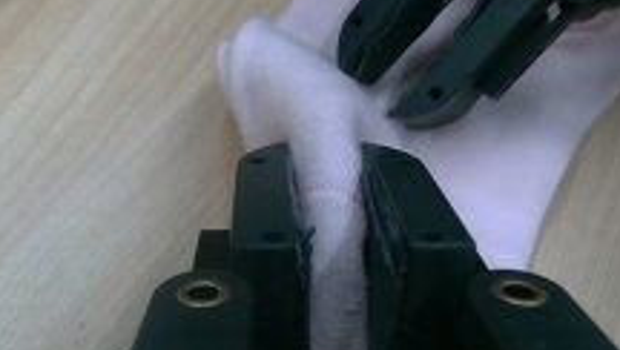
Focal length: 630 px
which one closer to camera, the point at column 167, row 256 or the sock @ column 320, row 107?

the sock @ column 320, row 107

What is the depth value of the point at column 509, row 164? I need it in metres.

0.159 m

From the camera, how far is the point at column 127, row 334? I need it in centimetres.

12.0 cm

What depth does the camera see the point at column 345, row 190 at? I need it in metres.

0.100 m

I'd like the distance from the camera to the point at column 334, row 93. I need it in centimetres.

11.2 cm

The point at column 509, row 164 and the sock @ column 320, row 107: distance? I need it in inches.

2.8 in

